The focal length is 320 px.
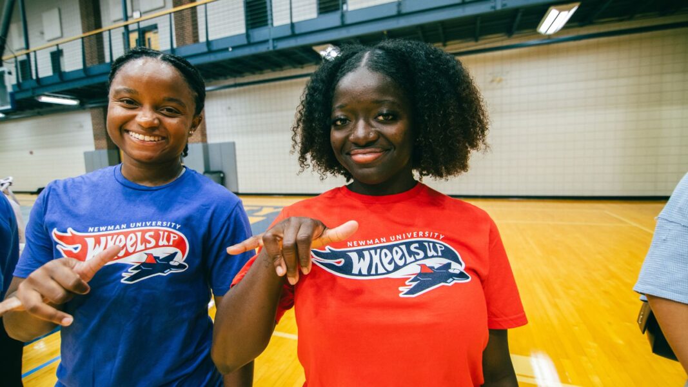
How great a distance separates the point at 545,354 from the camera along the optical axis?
2.03m

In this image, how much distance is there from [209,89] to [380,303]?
985 cm

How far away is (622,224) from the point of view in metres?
4.89

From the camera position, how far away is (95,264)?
68cm

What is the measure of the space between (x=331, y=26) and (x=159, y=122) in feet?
19.9

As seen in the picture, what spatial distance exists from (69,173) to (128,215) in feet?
45.8

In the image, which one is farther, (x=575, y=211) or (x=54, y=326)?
(x=575, y=211)

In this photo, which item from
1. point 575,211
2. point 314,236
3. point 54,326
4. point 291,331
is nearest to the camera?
point 314,236

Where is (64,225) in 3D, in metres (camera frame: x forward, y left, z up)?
(0.86, 0.76, -0.09)

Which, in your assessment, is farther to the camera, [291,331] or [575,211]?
[575,211]

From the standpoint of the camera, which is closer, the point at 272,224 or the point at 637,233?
the point at 272,224

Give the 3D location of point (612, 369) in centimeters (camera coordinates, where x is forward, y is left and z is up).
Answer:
(188, -157, -103)

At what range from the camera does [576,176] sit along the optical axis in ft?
22.1

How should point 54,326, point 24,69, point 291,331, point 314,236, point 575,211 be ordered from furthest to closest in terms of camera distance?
point 24,69 > point 575,211 > point 291,331 > point 54,326 > point 314,236

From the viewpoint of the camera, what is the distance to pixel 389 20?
5.84 m

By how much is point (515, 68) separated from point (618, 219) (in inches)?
141

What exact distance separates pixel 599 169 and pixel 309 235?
8.08 meters

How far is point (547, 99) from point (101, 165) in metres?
12.8

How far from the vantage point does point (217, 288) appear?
3.06 feet

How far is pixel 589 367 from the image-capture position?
74.7 inches

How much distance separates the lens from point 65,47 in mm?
10672

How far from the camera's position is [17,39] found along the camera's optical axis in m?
11.6

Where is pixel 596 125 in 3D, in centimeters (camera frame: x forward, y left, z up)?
(652, -514, 139)
